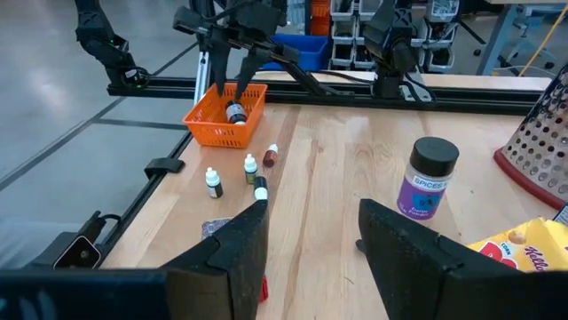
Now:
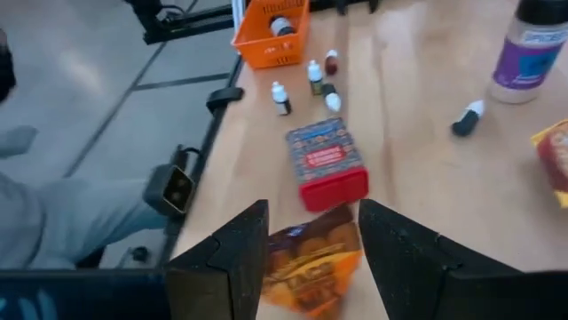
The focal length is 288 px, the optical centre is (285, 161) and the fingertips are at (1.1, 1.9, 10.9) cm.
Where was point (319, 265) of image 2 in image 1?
out of view
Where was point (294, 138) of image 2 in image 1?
[208, 229]
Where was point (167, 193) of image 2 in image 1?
[61, 264]
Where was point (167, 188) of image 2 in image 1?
[61, 260]
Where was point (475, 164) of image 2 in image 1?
[368, 282]
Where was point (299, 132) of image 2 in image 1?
[214, 224]
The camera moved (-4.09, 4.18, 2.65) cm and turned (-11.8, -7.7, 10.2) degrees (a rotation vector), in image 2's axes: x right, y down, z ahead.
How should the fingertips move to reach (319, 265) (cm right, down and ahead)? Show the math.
In image 1: out of view, so can't triangulate
Depth by eye ≈ 16.5 cm
Right of the camera = (x − centre x) × depth ÷ focal length = (319 − 285) × 16.5 ÷ 288 = 1.9 cm
Down from the camera = (y − centre y) × depth ÷ focal length = (265 − 161) × 16.5 ÷ 288 = 6.0 cm
From the fingertips = (right, down, depth) − fingertips = (1.9, 6.0, 16.5) − (1.1, 1.9, 10.9) = (0.8, 4.1, 5.6) cm
Is that point where the fingertips would close? no
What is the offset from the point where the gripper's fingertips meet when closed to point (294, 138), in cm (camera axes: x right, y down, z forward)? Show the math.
In image 1: (208, 229)
Lens distortion: small
Corrected for the turn = (208, 229) rotated by (11.8, 7.7, -10.2) degrees = (257, 176)
Shift in y = 176 − 138 = 38 px
Pixels from centre = 176 − 161 = 15 px
Depth = (focal length × move down − pixels from centre × move ahead) ÷ shift = (288 × 4.18 − 15 × 2.65) ÷ 38 = (1203.84 − 39.75) ÷ 38 = 1164.09 ÷ 38 = 30.6 cm
Right of the camera = (x − centre x) × depth ÷ focal length = (294 − 285) × 30.6 ÷ 288 = 1.0 cm
Down from the camera = (y − centre y) × depth ÷ focal length = (138 − 161) × 30.6 ÷ 288 = -2.4 cm
From the fingertips = (right, down, depth) − fingertips = (1.0, -2.4, 30.6) − (1.1, 1.9, 10.9) = (-0.1, -4.3, 19.7) cm
Is that point where the fingertips would close? no
